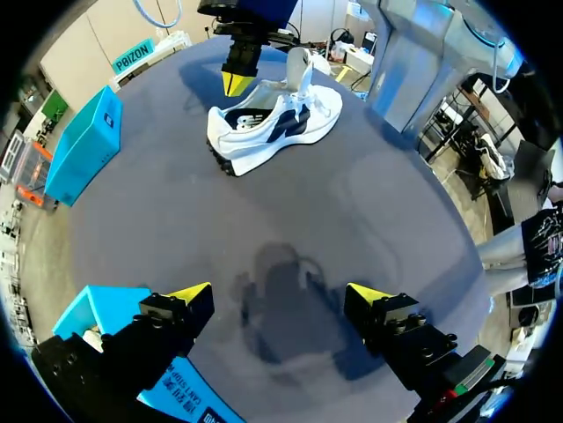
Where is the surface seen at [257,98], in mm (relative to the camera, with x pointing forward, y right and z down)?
(274, -39, -203)

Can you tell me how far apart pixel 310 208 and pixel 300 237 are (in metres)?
0.051

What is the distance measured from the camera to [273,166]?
328mm

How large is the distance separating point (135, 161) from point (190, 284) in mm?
340

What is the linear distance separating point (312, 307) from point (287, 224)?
0.447 ft

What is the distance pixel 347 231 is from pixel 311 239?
0.061 meters

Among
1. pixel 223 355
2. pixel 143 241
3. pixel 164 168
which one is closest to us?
pixel 223 355

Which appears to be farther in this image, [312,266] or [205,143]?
[205,143]

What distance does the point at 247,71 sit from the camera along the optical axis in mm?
180

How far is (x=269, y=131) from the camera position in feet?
0.878

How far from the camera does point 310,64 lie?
0.200 m

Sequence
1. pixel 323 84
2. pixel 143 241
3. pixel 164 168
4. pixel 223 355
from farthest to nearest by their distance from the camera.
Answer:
1. pixel 323 84
2. pixel 164 168
3. pixel 143 241
4. pixel 223 355

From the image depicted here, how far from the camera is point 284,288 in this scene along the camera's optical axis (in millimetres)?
265

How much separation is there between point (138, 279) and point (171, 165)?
24.4 centimetres

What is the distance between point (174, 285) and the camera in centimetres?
26.4

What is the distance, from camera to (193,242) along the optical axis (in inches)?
11.30

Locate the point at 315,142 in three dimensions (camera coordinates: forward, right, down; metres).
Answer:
(0.344, 0.070, -0.146)

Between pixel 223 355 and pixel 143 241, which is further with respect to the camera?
pixel 143 241

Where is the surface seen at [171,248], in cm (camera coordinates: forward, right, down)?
(28.3, -19.1, 5.8)

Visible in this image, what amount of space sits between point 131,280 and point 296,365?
1.104 ft

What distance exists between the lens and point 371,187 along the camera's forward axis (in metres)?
0.314

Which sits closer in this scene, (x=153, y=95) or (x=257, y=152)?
(x=257, y=152)

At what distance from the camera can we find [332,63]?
1.699 metres
